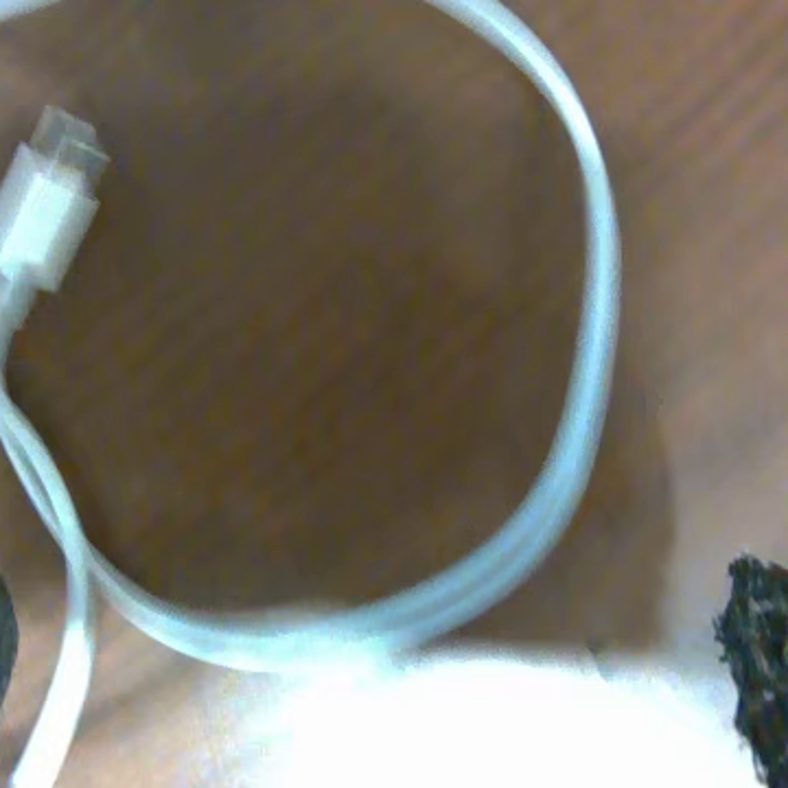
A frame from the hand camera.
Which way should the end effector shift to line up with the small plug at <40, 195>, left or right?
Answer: Left.
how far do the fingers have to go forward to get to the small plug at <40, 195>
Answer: 0.042 metres.
